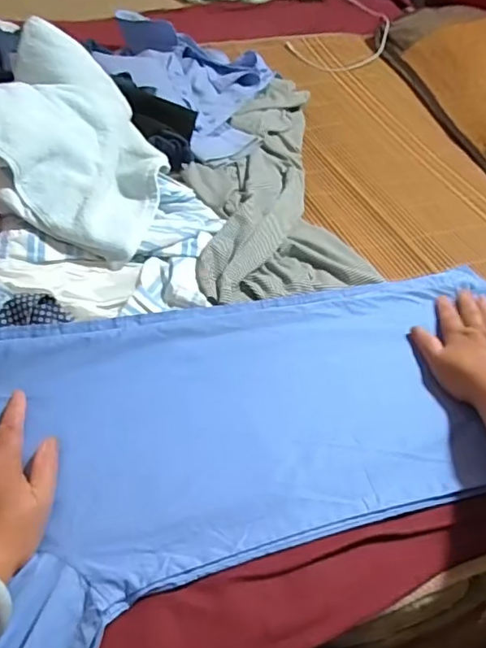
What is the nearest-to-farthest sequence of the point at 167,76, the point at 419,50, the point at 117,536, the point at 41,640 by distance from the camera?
1. the point at 41,640
2. the point at 117,536
3. the point at 167,76
4. the point at 419,50

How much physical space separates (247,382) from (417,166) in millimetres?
569

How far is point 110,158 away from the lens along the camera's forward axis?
0.702m

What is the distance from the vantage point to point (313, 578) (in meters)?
0.432

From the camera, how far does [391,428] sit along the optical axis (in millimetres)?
541

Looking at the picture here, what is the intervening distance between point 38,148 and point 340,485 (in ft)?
1.624

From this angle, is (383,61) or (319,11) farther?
(319,11)

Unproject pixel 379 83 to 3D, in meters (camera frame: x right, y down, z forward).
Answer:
(0.276, -0.490, 1.093)

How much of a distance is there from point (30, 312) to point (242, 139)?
1.652 ft

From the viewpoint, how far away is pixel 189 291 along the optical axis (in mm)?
616

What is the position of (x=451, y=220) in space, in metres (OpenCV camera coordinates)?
(0.307, -0.153, 0.802)

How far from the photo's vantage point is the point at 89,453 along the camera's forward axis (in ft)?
1.568

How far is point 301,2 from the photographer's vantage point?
1364 mm

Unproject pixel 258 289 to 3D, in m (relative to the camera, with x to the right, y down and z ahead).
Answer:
(0.018, -0.041, 0.641)

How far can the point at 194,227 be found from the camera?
685 mm

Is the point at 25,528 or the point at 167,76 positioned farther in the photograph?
the point at 167,76

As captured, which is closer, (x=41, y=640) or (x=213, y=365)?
(x=41, y=640)

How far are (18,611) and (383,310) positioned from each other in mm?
482

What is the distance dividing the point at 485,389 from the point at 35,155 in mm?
544

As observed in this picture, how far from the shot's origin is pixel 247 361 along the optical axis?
1.843 ft

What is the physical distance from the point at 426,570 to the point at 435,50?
1038 mm

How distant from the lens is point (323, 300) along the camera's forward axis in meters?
0.648

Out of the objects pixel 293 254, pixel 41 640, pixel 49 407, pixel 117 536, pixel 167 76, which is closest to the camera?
pixel 41 640
